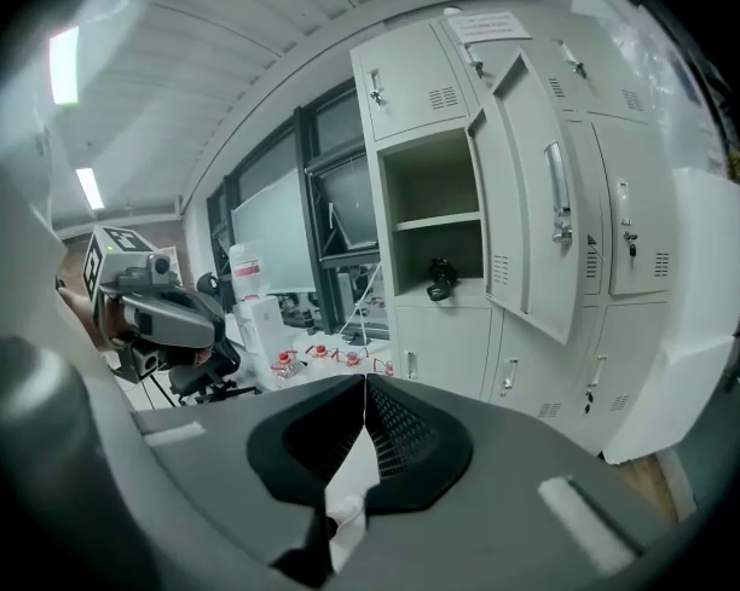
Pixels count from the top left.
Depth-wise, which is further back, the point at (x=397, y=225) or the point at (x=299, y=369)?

the point at (x=299, y=369)

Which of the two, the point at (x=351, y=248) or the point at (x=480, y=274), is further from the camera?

the point at (x=351, y=248)

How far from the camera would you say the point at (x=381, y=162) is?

0.441 m

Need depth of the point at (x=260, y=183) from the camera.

1.826 m

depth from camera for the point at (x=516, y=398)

0.419 m

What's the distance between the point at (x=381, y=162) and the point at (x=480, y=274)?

0.532 m

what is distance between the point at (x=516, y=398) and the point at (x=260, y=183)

2.830 m

